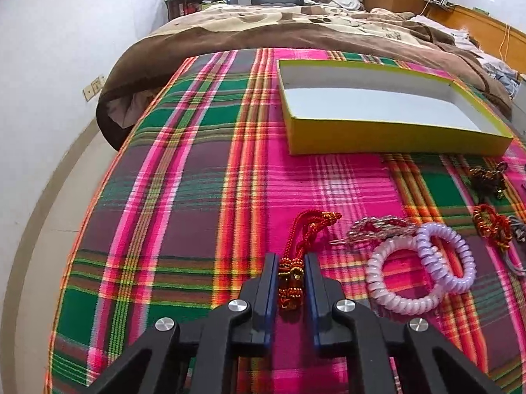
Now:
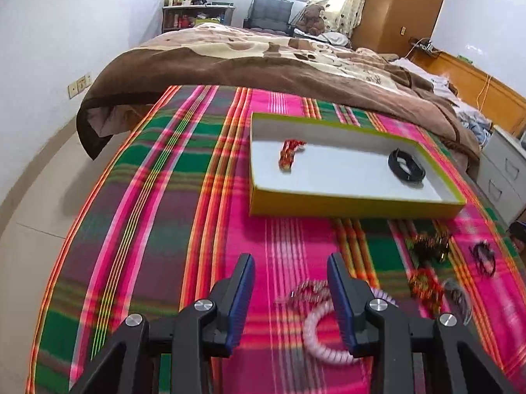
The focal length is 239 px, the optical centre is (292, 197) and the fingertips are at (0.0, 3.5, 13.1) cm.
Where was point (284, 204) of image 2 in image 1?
[328, 136]
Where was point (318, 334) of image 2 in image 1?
[385, 278]
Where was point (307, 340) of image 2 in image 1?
[373, 284]
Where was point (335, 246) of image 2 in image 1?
[389, 181]
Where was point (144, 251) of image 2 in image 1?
[172, 206]
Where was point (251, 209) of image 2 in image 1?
[291, 149]
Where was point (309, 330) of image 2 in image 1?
[374, 272]
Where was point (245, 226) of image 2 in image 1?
[286, 166]
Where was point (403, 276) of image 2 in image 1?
[465, 212]
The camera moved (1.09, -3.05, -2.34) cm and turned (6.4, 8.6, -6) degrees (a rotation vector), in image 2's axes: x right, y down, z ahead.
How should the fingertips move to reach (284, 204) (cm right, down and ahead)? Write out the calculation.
Match in image 1: (328, 136)
Lens distortion: small
Corrected for the turn = (328, 136) rotated by (-6.4, -8.6, 6) degrees = (296, 166)
Shift in y = 166 - 204 = -38 px
Pixels from centre = 166 - 197 = -31 px
Depth = (focal length * move down - pixels from centre * move ahead) / shift = (239 * (-3.05) - (-31) * (-2.34)) / (-38) = (-728.95 - 72.54) / (-38) = -801.49 / (-38) = 21.1 cm
Right of the camera = (x - centre x) * depth / focal length = (284 - 292) * 21.1 / 239 = -0.7 cm
Down from the camera = (y - centre y) * depth / focal length = (204 - 197) * 21.1 / 239 = 0.6 cm
Offset = (right, down, depth) - fingertips = (-0.7, 0.6, 21.1) - (0.0, 3.5, 13.1) = (-0.7, -2.9, 8.0) cm
Would the fingertips close on that exact spot? no
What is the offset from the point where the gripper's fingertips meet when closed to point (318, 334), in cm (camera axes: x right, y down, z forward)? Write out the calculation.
Match in image 1: (385, 278)
Lens distortion: too large to triangulate
Depth ≈ 14.9 cm
Right of the camera ≈ 1.8 cm
Down from the camera ≈ 9.7 cm
Offset = (right, down, depth) - fingertips = (1.8, 9.7, 14.9) - (0.0, 3.5, 13.1) = (1.8, 6.2, 1.8) cm
Would the fingertips close on that exact spot? no
